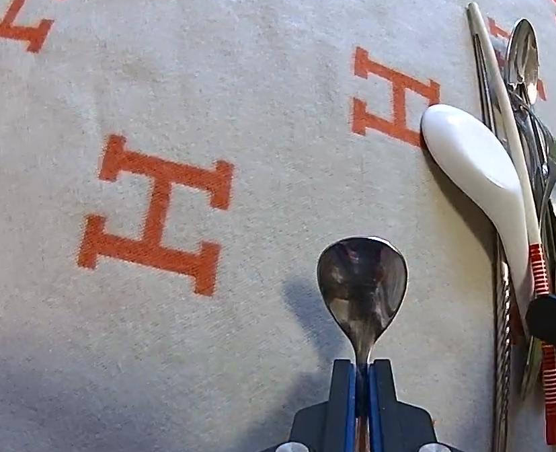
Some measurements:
Q1. Measured from the camera, is point 14,401 farther than point 415,140?
A1. No.

Q2. What's the as-the-crow-flies distance from point 14,401 to the steel spoon near 362,288 (metres)?
A2. 0.12 m.

Q3. What's the spatial distance between point 13,170 and point 304,72 (metres)?
A3. 0.12 m.

Q4. What's the range from the camera to the steel spoon near 362,288 (metres)?
A4. 0.12 m.

Q5. Tell which is farther away: point 415,46 or point 13,170.
A5. Point 415,46.

Q6. In three-dimensional space, how far apart are point 415,46 and point 415,140 (metres)?
A6. 0.06 m.

